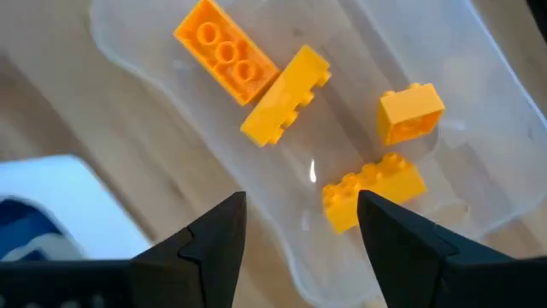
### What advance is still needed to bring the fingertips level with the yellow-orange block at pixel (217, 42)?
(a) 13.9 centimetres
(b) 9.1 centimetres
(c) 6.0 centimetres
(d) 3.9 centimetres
(b)

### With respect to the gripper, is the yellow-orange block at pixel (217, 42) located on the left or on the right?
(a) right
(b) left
(b)

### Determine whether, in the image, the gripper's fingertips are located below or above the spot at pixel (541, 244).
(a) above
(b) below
(a)

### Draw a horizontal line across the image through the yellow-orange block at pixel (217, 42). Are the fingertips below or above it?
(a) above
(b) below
(b)

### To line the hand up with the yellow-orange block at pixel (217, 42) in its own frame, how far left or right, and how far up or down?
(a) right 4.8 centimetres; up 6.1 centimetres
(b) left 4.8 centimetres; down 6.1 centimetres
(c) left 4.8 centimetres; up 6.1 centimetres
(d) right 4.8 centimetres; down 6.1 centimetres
(c)

